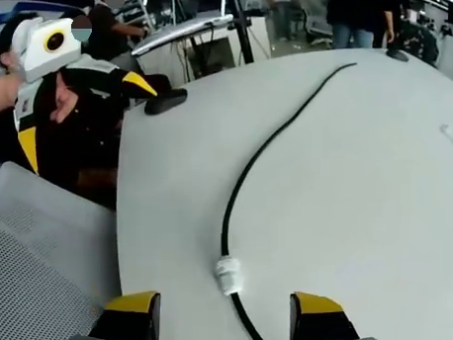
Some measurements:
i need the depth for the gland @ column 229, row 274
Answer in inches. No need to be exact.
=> 6 inches
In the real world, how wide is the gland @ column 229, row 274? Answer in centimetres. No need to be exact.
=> 2 centimetres
